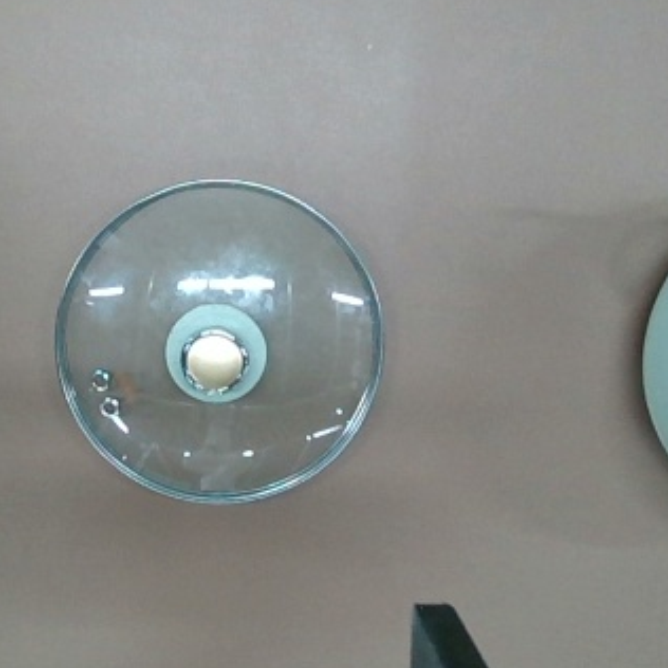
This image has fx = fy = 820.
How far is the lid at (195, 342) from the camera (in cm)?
60.2
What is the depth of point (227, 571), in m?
0.624
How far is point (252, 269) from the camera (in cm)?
59.6
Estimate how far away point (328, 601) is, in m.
0.624
